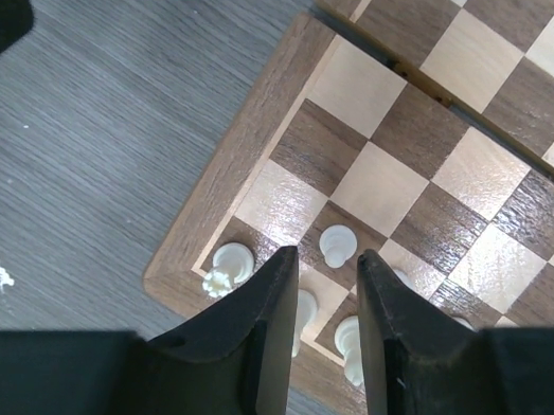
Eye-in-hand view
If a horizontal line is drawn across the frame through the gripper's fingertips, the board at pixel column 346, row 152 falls above it.
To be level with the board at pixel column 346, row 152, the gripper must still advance 5.4 cm.
